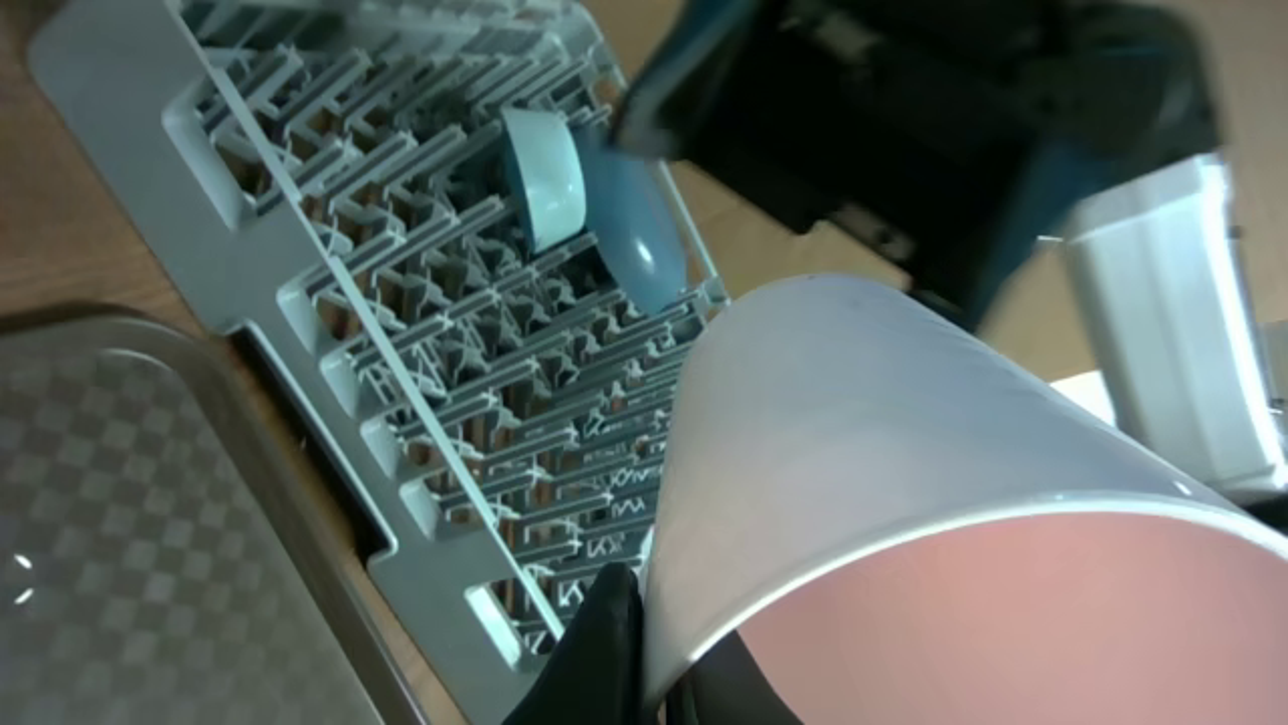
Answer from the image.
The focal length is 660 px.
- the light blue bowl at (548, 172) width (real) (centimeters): 5.8
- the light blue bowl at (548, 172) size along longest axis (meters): 0.103
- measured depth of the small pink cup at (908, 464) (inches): 2.4
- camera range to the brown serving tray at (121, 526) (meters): 0.290
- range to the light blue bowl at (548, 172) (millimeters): 499
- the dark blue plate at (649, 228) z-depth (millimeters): 599
